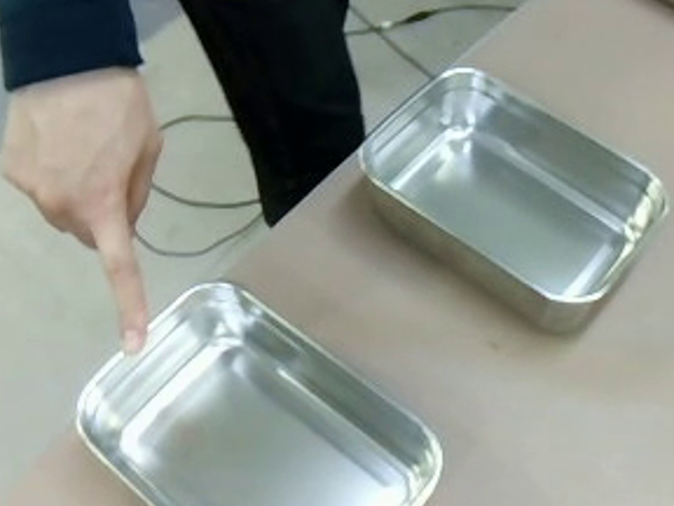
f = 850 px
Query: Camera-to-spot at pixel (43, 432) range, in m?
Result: Somewhere near 1.48 m.
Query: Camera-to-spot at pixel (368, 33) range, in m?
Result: Somewhere near 1.97 m.
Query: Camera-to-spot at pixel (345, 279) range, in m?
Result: Somewhere near 0.56 m.
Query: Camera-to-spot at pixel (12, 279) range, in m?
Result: Somewhere near 1.66 m.
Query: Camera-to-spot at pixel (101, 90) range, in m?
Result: Somewhere near 0.42 m.
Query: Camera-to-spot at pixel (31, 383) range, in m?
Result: Somewhere near 1.53 m.
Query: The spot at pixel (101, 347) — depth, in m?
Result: The depth is 1.57 m.
